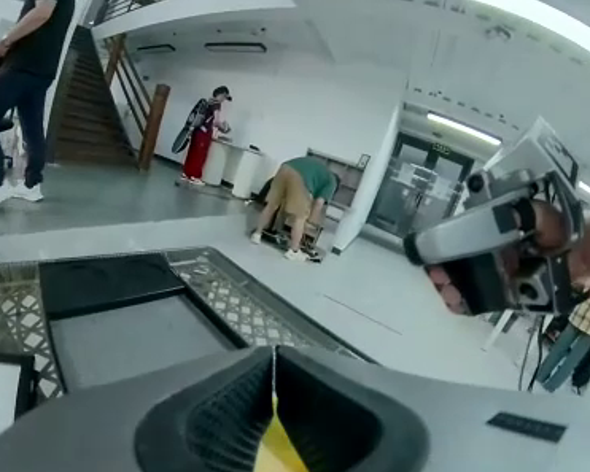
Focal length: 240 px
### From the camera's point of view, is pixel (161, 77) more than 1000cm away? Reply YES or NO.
NO

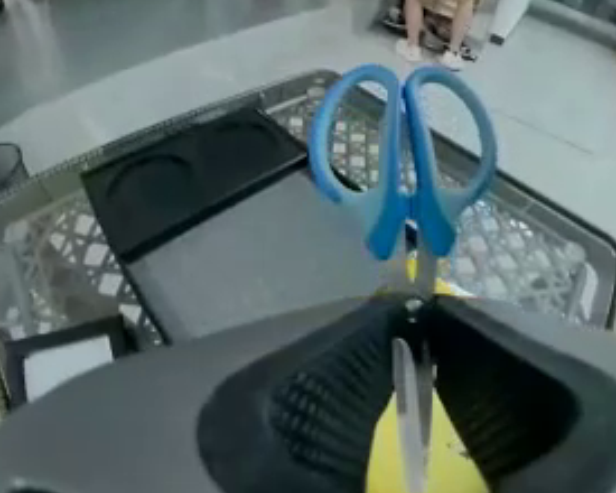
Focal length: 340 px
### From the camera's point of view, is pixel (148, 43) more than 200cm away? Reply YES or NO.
NO

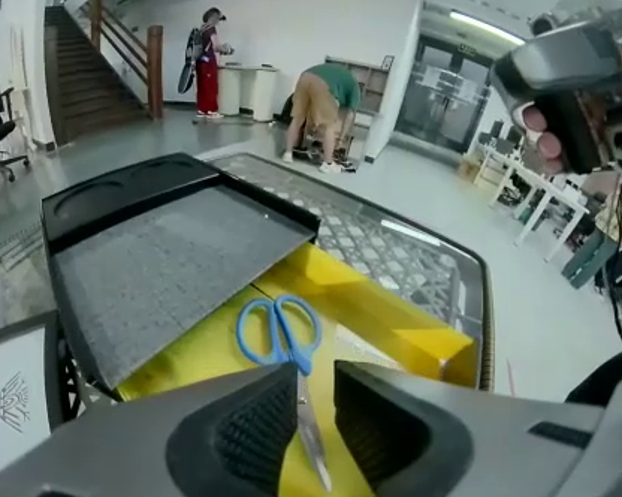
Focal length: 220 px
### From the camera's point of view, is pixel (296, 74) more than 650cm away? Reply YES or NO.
NO

